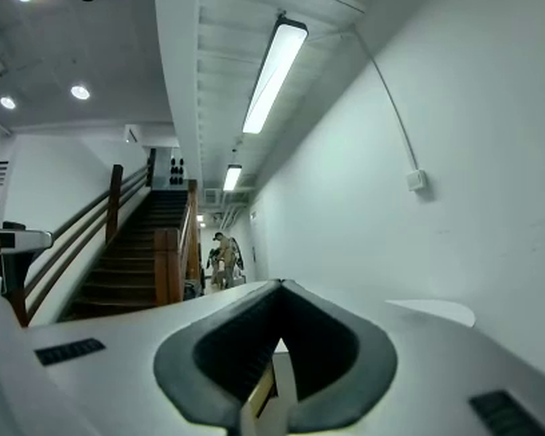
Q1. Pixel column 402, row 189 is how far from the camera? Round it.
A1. Around 97 cm.

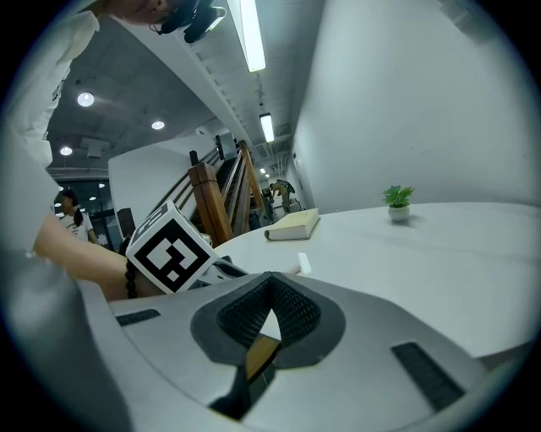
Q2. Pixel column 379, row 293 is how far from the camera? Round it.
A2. Around 12 cm.

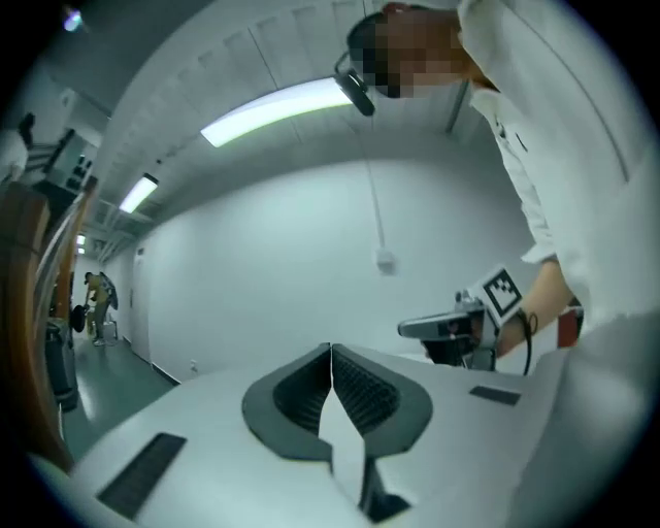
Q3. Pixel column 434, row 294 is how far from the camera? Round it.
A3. Around 86 cm.

